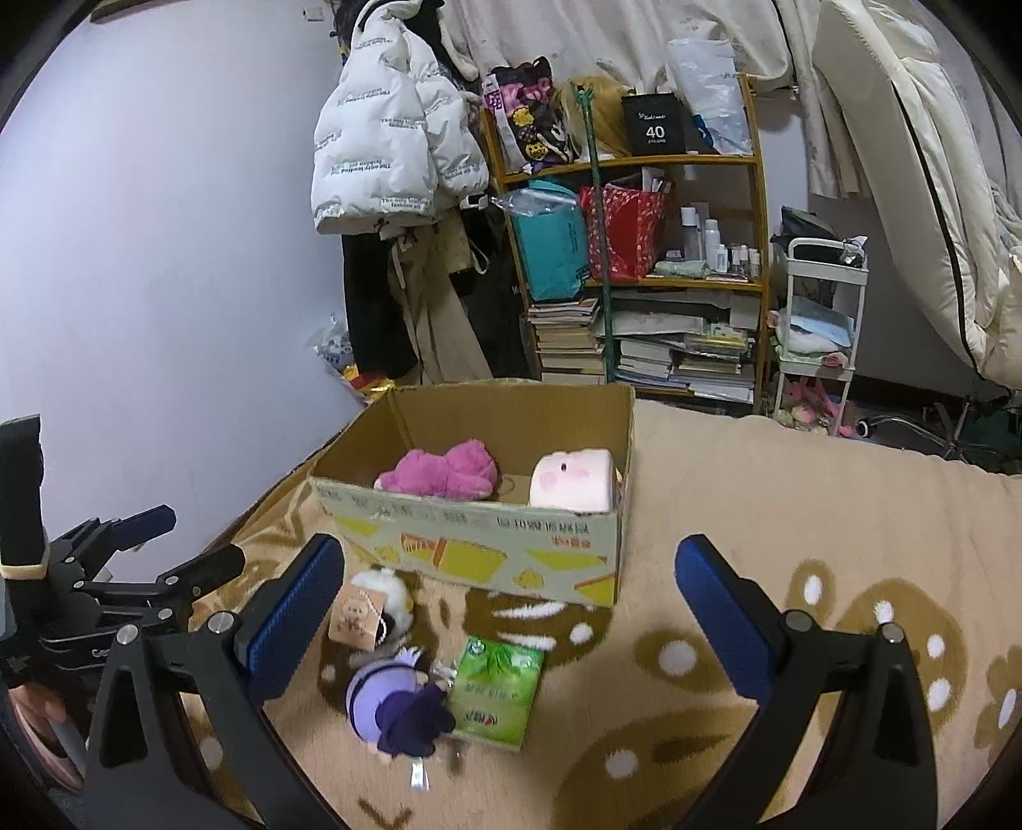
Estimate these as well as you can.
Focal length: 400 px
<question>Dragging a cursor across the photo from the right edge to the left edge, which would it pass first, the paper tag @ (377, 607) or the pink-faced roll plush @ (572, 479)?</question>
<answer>The pink-faced roll plush.</answer>
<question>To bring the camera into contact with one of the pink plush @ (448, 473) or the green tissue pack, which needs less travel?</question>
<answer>The green tissue pack.</answer>
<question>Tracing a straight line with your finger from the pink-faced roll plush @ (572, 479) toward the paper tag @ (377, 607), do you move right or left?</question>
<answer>Left.</answer>
